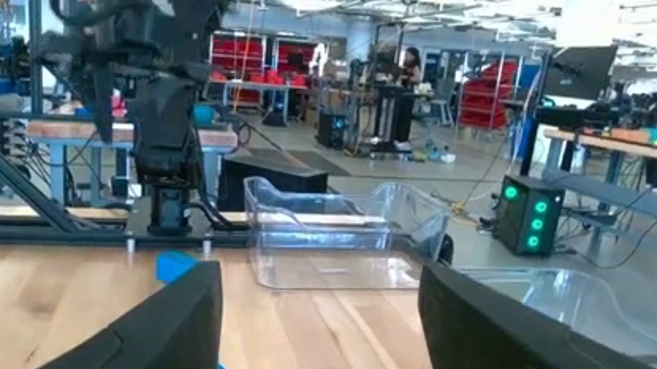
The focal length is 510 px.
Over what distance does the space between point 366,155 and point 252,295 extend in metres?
4.62

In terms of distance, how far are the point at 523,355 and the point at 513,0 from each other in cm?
561.5

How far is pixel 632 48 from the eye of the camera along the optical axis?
184.71 inches

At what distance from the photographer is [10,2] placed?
3883 mm

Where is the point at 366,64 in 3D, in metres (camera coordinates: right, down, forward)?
(0.358, -1.185, 5.197)

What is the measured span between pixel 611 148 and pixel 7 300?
3.63 meters

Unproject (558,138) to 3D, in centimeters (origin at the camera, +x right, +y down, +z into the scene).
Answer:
(165.6, -32.7, 394.7)

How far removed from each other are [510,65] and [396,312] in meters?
5.14

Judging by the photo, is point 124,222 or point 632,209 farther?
point 632,209

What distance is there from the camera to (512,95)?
5.24 metres

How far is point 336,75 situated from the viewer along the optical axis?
519.2 cm

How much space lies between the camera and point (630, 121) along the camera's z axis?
3.73 meters

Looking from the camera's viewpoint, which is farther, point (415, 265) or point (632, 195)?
point (632, 195)

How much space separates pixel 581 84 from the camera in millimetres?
3689

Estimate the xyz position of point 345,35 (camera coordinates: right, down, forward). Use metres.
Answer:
(0.154, -1.462, 5.163)

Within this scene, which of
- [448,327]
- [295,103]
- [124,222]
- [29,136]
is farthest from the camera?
[295,103]

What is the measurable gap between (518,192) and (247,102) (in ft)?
8.54

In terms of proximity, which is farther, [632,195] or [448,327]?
[632,195]

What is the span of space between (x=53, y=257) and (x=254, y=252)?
0.27 metres

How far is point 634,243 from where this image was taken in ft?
13.50

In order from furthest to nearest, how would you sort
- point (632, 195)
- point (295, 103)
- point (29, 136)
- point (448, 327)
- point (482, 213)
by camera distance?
point (295, 103), point (482, 213), point (632, 195), point (29, 136), point (448, 327)

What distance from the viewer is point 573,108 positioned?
382.5cm

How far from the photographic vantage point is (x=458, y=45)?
5.32 m
